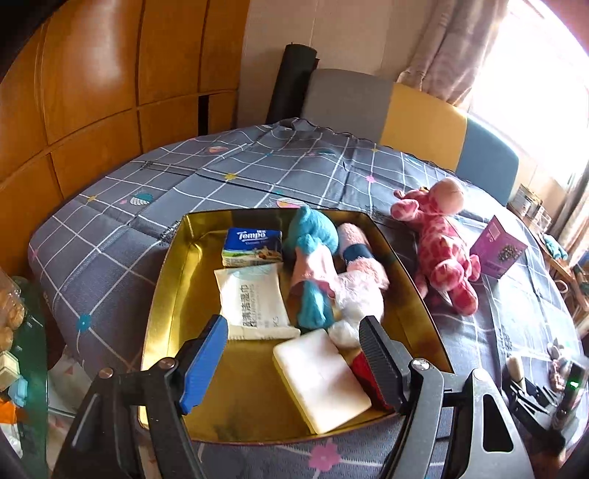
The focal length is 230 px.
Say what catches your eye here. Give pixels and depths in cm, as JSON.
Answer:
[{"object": "gold tray", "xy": [162, 295], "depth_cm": 20.6}, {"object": "blue Tempo tissue pack", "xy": [252, 247], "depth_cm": 27.6}]

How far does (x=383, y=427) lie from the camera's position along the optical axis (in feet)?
0.53

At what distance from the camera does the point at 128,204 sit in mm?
374

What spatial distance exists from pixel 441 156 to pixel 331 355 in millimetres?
987

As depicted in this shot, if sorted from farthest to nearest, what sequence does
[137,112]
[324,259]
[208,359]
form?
[137,112] > [324,259] > [208,359]

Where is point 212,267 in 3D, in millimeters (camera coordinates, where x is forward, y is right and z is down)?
(290, -108, 14)

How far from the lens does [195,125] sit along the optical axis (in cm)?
90.9

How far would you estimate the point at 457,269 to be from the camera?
0.22 metres

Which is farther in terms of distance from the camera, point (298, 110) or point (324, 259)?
point (298, 110)

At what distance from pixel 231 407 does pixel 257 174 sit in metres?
0.47

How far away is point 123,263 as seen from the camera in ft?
0.88

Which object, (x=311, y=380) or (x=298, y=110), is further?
(x=298, y=110)

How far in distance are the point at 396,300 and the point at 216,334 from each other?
0.771 feet

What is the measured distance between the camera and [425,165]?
2.304 feet

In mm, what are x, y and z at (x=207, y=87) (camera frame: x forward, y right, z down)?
(837, -427, -853)

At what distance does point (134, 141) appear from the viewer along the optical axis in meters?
0.62

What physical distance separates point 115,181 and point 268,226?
479 mm

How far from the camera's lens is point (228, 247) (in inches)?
10.74
